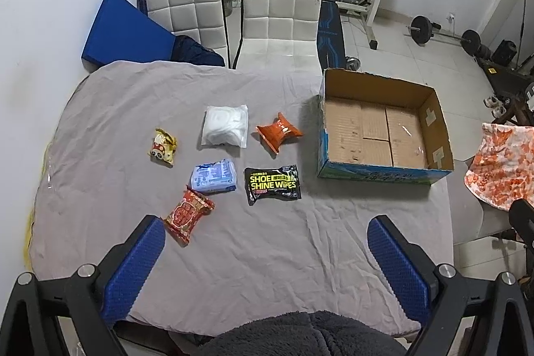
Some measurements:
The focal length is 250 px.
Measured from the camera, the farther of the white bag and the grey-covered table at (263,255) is the white bag.
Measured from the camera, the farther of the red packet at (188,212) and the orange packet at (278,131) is the orange packet.
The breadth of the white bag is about 0.117 m.
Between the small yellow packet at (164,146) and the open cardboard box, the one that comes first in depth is the open cardboard box.
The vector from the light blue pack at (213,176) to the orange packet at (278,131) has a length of 0.196 m.
